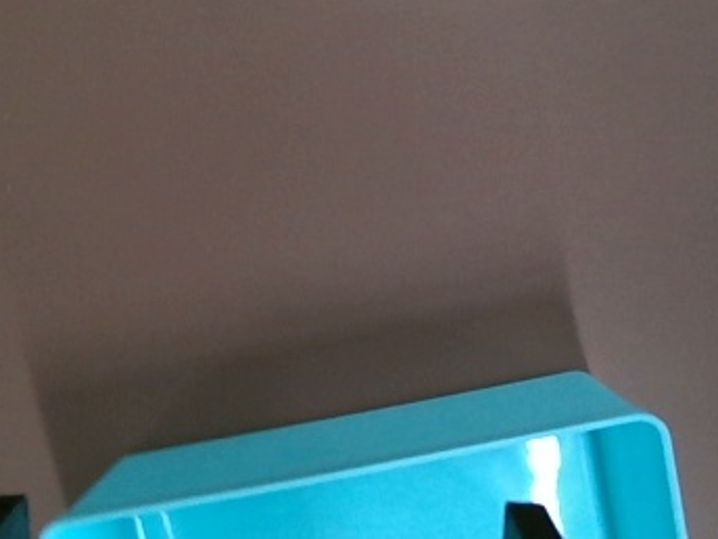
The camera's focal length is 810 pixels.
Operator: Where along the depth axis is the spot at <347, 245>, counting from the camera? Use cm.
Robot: about 48.5cm
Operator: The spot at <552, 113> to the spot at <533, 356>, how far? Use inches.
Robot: about 5.7in
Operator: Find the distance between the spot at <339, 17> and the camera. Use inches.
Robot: about 18.1in
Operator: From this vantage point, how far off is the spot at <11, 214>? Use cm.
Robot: about 48.0cm
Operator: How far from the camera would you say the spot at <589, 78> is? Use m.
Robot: about 0.467m
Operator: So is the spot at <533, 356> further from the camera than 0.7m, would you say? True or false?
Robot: false
